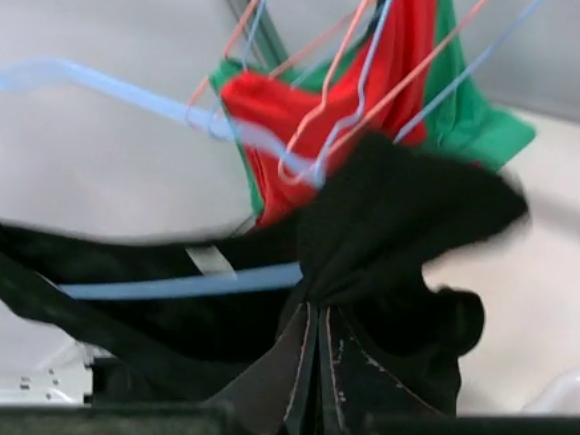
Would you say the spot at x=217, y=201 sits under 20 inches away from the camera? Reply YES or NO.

NO.

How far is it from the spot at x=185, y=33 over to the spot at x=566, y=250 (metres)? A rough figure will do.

0.62 metres.

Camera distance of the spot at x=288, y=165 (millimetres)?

651 millimetres.

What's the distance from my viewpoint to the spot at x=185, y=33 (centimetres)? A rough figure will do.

80 centimetres.

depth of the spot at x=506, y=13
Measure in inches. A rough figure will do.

32 inches.

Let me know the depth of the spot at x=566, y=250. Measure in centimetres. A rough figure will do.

63 centimetres.

